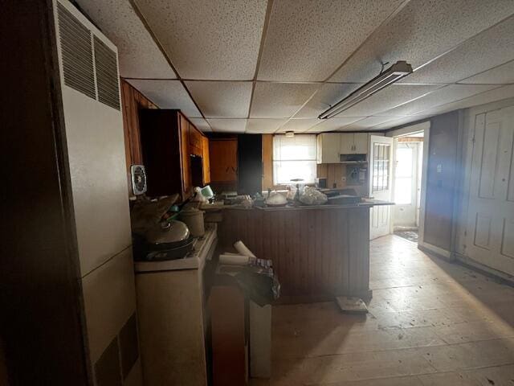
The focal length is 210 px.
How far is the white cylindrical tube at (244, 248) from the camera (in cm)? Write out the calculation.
Edges: (237, 240), (253, 257)
Physical size ≈ 21.2 cm
Apparent size = √((253 − 237)² + (257 − 240)²) = 23 px
Distance from the camera = focal length × physical size / apparent size = 210 × 21.2 / 23 = 193.6 cm
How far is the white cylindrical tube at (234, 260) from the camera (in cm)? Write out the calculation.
Edges: (218, 259), (249, 260)
Physical size ≈ 24.0 cm
Apparent size = √((249 − 218)² + (260 − 259)²) = 31 px
Distance from the camera = focal length × physical size / apparent size = 210 × 24.0 / 31 = 162.6 cm
